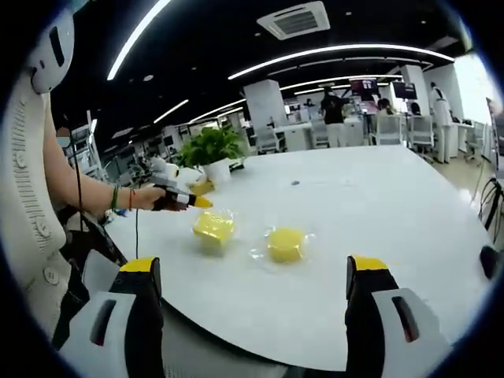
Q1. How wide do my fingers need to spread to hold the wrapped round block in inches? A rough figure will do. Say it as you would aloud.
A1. three inches

